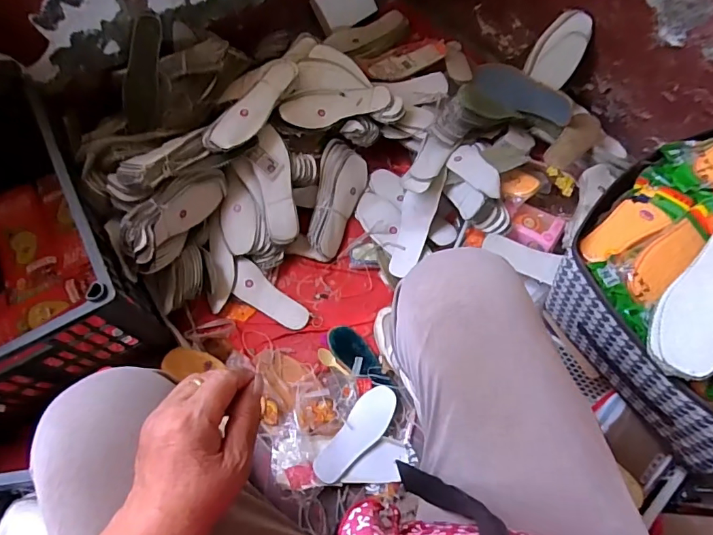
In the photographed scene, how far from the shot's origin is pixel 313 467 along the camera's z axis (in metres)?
0.724

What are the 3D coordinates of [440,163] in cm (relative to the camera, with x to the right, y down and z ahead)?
(15.3, -19.1, 84.1)

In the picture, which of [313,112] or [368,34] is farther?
[368,34]

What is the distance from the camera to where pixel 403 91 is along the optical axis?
97.9cm

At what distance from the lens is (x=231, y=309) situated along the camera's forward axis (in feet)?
2.864

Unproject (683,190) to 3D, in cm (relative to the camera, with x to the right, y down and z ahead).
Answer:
(43.1, -10.2, 60.7)

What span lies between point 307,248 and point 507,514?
2.130 feet

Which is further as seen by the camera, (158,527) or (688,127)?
(688,127)

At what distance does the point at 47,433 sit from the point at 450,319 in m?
0.318

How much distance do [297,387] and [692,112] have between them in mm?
900

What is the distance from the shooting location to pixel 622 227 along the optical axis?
1.978 feet

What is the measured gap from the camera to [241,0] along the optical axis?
3.327ft

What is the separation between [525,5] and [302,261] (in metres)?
0.738

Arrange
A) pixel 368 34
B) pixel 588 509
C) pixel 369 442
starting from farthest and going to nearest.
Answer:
pixel 368 34 → pixel 369 442 → pixel 588 509

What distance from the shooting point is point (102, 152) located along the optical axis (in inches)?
30.56

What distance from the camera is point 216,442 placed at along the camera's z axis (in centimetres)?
29.6

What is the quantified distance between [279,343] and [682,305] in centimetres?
61.0

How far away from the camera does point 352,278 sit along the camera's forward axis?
2.920ft

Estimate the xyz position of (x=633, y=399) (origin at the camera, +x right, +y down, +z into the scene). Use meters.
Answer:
(0.371, 0.177, 0.617)

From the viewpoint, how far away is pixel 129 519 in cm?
28.7

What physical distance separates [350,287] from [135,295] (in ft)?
1.225

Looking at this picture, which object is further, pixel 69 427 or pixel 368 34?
pixel 368 34

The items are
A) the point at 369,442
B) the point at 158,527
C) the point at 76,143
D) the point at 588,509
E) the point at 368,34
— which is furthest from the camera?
the point at 368,34
